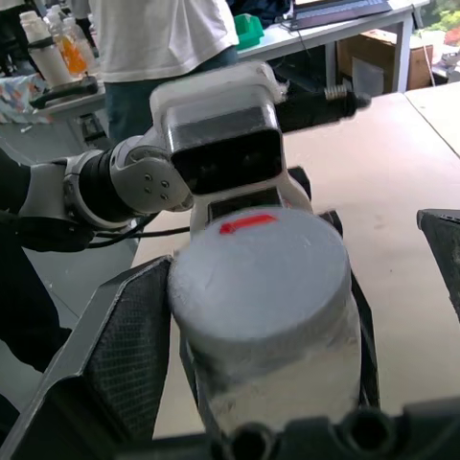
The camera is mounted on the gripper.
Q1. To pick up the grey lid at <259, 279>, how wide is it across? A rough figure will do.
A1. 4 cm

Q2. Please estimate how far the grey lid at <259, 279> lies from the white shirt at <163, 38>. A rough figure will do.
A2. 98 cm

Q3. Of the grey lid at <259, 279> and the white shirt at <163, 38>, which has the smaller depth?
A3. the grey lid

